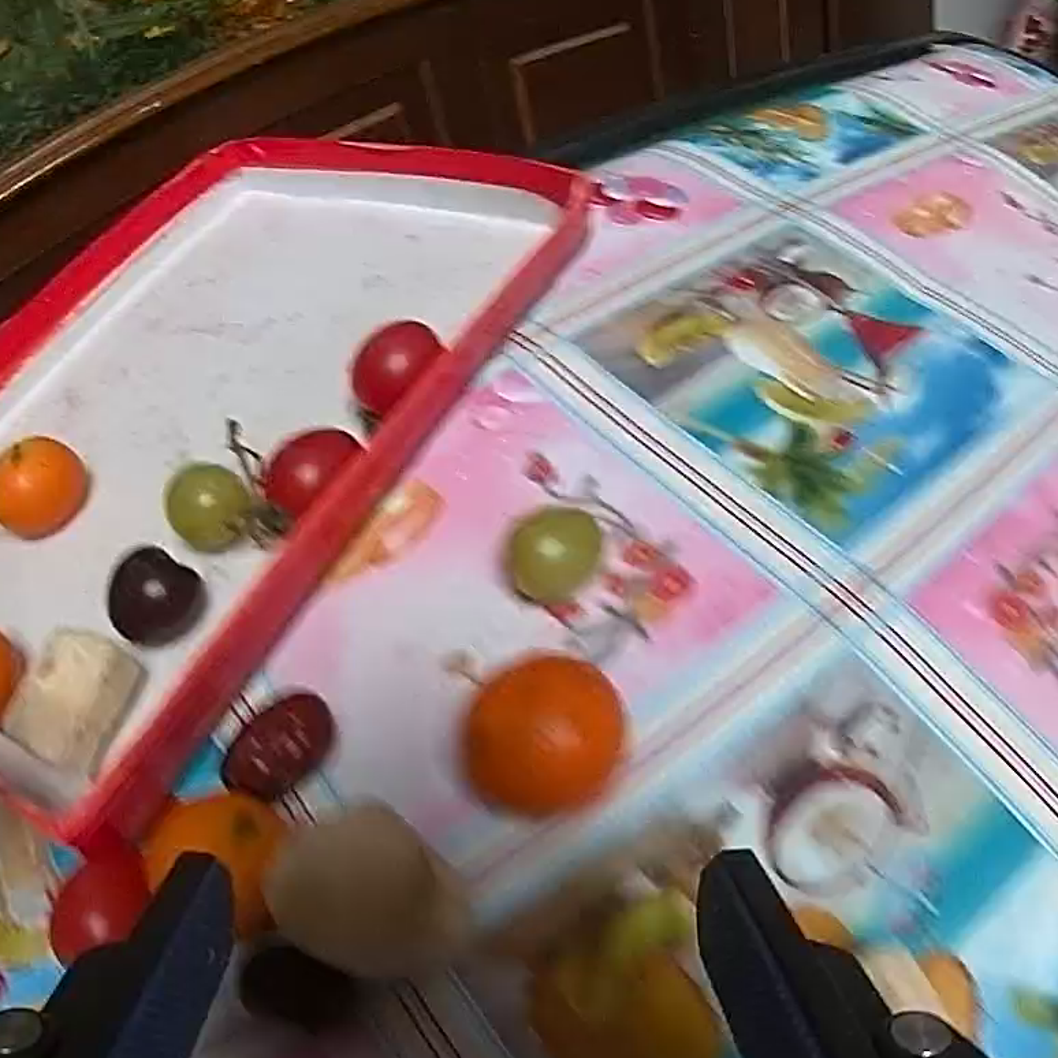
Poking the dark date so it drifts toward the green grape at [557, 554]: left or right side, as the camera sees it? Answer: left
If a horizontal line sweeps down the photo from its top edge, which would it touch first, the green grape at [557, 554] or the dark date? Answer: the green grape
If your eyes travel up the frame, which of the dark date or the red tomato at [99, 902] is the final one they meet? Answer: the dark date
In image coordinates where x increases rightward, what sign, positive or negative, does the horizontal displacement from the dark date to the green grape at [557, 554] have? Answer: positive
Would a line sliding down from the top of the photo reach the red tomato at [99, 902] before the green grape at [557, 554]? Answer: no
